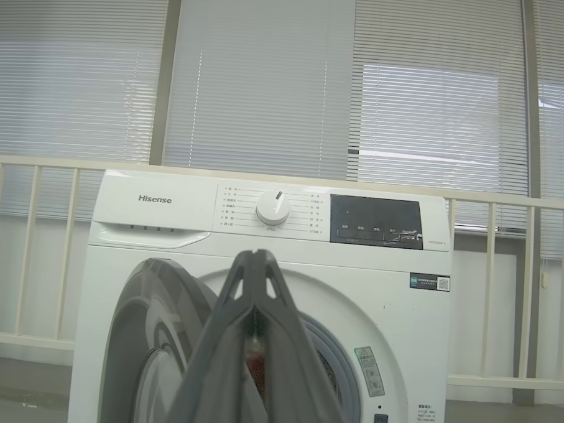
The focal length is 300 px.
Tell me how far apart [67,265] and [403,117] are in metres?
1.684

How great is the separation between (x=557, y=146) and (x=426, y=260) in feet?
5.230

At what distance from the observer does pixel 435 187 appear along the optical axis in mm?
1499

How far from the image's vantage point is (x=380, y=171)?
149.6 cm

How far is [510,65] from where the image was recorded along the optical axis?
1.613 metres

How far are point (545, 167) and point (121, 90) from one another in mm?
2084

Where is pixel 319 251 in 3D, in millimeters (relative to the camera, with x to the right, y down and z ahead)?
(60, 64, 486)

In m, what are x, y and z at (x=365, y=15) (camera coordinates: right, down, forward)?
(0.418, -0.978, 1.589)

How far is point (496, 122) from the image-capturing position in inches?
61.72

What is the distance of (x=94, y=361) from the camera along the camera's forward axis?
0.427 m

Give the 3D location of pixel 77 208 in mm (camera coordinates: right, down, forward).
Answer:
(-887, -17, 1235)

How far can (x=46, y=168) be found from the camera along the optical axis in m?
1.241

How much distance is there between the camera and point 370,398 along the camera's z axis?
0.476m

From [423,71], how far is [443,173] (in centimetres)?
52.0

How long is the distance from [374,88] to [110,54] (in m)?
1.296

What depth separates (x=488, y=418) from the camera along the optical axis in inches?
51.78

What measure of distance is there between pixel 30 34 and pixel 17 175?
2.495 feet

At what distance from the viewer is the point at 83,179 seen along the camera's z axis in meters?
1.252

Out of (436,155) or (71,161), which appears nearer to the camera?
(71,161)

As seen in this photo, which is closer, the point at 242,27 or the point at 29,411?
the point at 29,411

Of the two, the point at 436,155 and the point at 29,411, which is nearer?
the point at 29,411
